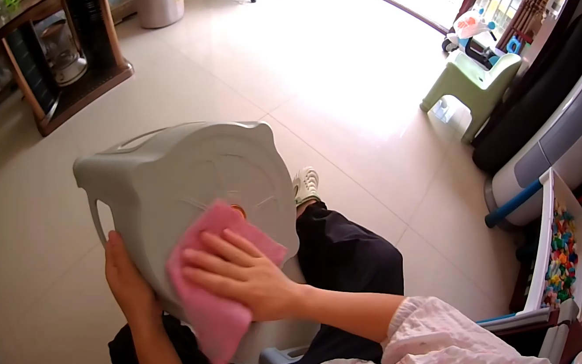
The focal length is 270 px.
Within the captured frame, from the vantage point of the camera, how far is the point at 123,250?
0.818 ft

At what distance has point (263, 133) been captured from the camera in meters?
0.359

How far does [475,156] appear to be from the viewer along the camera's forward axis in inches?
49.27

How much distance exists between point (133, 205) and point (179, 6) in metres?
1.779

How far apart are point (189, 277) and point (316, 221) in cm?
56.9

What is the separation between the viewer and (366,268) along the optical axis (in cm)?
58.6

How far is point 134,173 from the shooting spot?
0.750 ft

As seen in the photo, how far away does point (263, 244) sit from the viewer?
1.172 ft

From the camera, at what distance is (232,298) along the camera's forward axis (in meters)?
0.276

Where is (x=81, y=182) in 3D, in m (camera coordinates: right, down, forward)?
(-0.336, 0.005, 0.340)

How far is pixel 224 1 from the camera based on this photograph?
1893mm

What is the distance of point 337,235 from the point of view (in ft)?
2.336

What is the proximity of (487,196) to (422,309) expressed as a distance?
1.178m

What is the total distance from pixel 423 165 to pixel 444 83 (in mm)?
494

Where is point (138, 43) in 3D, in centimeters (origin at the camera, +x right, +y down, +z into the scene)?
(-96.6, -88.2, 136.0)

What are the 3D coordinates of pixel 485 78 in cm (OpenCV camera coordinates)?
(110.3, -55.8, 114.4)

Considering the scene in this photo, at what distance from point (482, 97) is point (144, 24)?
214.0 centimetres
